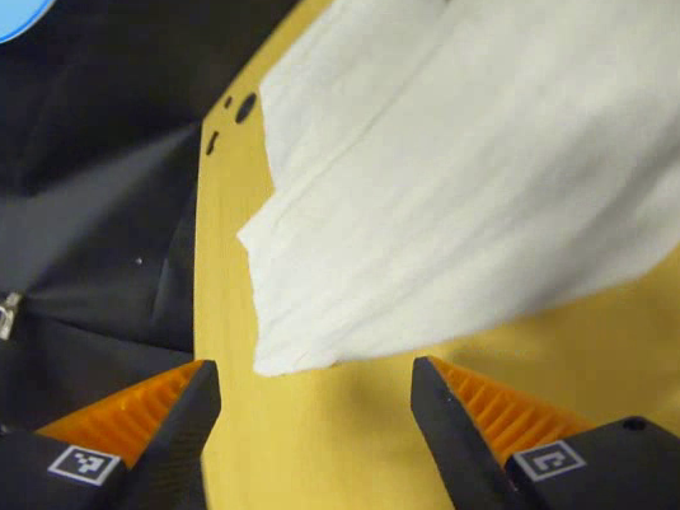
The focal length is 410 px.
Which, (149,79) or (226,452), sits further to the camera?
(149,79)

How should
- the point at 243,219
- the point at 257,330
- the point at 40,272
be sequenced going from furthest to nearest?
the point at 40,272 → the point at 243,219 → the point at 257,330

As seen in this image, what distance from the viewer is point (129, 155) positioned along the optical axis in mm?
603

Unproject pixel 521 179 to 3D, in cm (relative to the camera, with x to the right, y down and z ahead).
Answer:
(9.2, -3.9, 18.6)

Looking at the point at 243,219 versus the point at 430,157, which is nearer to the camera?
the point at 430,157

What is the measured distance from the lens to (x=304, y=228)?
0.307 meters

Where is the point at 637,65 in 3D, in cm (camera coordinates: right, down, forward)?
(15.2, -9.6, 14.1)

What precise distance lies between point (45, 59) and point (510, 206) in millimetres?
574

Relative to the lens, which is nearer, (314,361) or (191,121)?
(314,361)

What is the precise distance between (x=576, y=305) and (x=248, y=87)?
1.733 ft

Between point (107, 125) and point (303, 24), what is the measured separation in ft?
1.166

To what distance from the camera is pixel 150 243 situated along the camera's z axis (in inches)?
26.15

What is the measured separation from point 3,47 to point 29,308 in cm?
49.2

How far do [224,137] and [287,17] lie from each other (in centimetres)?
23.1

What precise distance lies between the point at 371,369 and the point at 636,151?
0.185 metres

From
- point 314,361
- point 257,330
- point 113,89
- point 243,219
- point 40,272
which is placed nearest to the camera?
point 314,361

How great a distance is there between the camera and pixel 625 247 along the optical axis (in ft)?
0.461

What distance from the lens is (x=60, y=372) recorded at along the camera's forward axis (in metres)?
0.551

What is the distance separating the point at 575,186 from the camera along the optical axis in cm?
16.3

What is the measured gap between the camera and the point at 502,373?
0.554ft

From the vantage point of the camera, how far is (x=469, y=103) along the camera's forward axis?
22.0cm

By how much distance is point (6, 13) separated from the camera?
0.280 m

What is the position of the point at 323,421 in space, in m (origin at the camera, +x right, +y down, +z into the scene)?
(-0.008, 0.121, 0.238)
